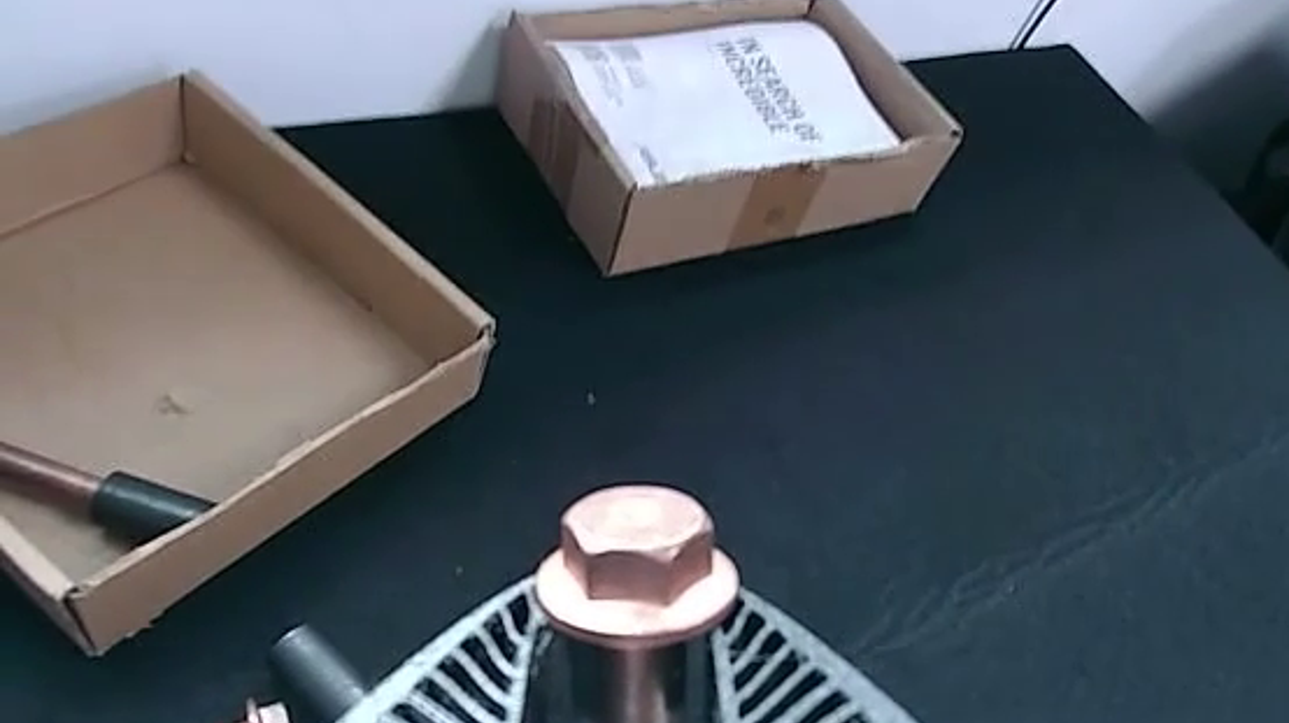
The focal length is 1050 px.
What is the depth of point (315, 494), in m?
0.331
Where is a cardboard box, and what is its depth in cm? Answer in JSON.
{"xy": [208, 345], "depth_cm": 36.0}
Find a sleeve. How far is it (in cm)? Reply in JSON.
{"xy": [315, 668], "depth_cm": 29.9}
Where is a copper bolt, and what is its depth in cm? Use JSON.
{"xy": [634, 717], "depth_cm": 11.6}
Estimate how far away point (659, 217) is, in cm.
42.6
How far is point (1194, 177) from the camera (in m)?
0.663
